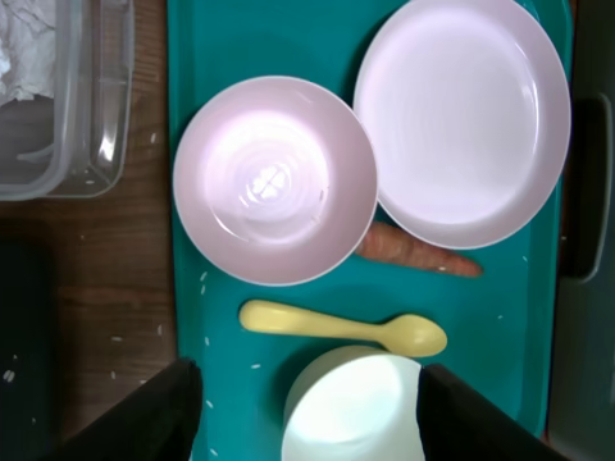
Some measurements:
depth to the pale bowl at pixel (355, 407) (centimeters) = 31.2
sensor-to-point at (378, 387) distance (centimeters) = 31.5
the point at (301, 366) vs the point at (513, 404) farther = point at (513, 404)
d(the pale bowl at pixel (355, 407), the point at (340, 359)) (centimeters) = 4.7
depth of the point at (340, 359) (centimeters) = 29.6
direct distance the point at (390, 126)–the point at (301, 366) (centimeters) = 18.6
greater camera distance (the point at (96, 213), the point at (390, 126)) = point at (390, 126)
3D dist the point at (153, 128) to the point at (96, 213) (centimeters) = 6.3
